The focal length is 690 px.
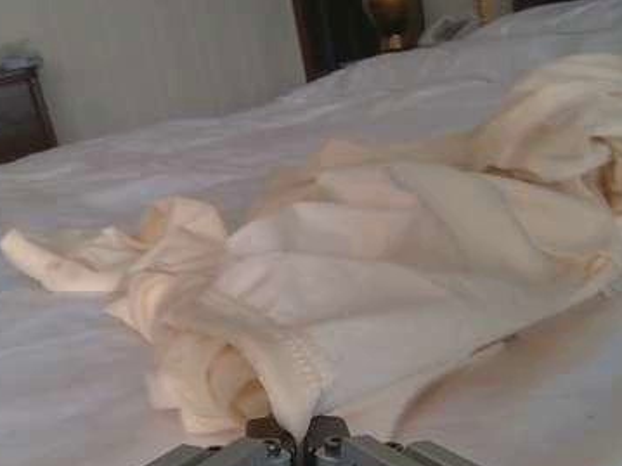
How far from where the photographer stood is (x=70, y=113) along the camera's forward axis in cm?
357.6

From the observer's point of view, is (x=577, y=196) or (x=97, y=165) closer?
(x=577, y=196)

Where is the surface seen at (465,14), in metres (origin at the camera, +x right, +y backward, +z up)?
(0.575, -2.672, 0.819)

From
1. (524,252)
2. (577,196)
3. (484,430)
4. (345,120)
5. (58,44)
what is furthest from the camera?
(58,44)

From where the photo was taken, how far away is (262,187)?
0.73m

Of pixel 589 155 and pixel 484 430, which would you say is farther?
pixel 589 155

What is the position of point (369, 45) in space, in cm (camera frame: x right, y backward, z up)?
(33.1, -402.9, 107.1)

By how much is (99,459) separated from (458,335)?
161 millimetres

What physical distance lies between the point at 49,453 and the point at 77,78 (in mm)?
3583

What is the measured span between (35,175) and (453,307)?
1209mm

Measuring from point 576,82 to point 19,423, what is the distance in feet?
1.25

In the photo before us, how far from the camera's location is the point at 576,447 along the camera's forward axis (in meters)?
0.26

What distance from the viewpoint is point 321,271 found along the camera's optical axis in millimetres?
284

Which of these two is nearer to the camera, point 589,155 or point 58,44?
point 589,155

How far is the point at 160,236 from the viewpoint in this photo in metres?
0.50

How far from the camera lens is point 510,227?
0.35 metres

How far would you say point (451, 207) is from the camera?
1.131 ft

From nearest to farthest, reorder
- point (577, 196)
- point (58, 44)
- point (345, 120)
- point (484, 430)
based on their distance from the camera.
point (484, 430), point (577, 196), point (345, 120), point (58, 44)

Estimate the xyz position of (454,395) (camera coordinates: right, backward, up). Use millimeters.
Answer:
(63, -302, -72)

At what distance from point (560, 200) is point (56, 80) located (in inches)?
139.64

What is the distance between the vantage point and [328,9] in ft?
13.13

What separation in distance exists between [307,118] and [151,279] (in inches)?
39.67

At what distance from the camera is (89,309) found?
455 millimetres
